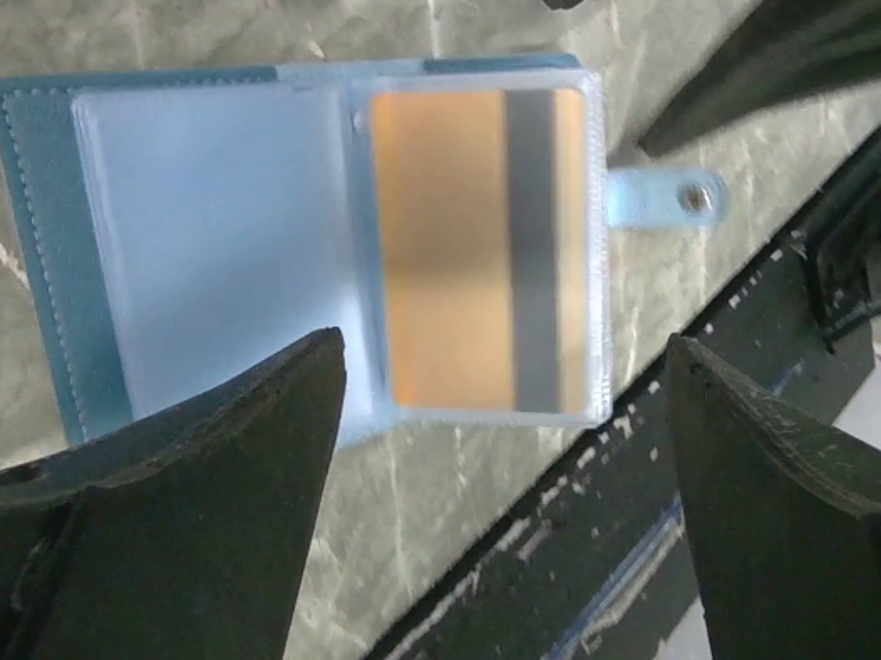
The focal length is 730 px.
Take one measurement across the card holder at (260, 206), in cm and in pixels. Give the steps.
True span ~ 10.2 cm
Opposite edges: (352, 64), (369, 434)
Span in the image = sqrt((369 - 352)**2 + (434 - 64)**2) = 370 px
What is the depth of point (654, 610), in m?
0.312
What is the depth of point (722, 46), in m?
0.148
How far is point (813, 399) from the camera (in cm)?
38.2
